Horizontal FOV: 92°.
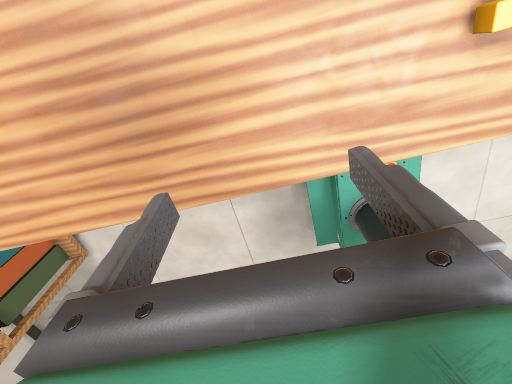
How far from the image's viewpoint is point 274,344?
0.05 m

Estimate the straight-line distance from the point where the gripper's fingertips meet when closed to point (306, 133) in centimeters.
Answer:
17.9

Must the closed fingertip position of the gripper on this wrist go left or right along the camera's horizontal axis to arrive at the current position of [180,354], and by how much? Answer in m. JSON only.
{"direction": "left", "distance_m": 0.017}

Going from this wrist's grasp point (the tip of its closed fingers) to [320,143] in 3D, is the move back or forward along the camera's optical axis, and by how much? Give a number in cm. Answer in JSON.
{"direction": "forward", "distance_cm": 16.0}

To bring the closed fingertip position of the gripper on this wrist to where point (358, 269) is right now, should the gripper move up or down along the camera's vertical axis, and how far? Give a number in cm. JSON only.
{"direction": "down", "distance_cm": 2.2}

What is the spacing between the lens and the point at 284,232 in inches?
52.65

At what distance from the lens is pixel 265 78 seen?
0.900 ft

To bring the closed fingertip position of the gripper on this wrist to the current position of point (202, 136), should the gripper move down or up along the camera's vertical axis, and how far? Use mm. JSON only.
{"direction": "up", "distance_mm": 65}

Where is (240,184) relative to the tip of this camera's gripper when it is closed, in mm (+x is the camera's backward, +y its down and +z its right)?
(-190, -6, -23)

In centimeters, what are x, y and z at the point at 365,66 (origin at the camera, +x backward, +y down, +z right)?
(-26.8, -13.7, 11.9)

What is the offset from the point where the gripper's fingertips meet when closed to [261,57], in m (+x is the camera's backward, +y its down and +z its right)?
(-0.111, -0.140, 0.005)

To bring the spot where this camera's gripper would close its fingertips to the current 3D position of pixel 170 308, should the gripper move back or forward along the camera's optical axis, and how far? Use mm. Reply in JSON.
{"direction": "back", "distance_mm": 91}

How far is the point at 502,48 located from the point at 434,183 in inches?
43.62

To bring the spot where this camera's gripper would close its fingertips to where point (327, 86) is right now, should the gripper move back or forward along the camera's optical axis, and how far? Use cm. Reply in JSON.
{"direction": "forward", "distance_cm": 12.6}

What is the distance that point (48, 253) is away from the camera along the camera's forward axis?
1249 millimetres

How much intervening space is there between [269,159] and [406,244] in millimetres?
270

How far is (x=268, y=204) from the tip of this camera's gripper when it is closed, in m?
1.10

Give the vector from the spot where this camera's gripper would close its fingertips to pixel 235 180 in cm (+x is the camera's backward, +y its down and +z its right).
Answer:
(-18.7, -1.2, -2.9)

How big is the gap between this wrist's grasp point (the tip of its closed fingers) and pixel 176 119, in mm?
193

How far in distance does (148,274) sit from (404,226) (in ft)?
0.37
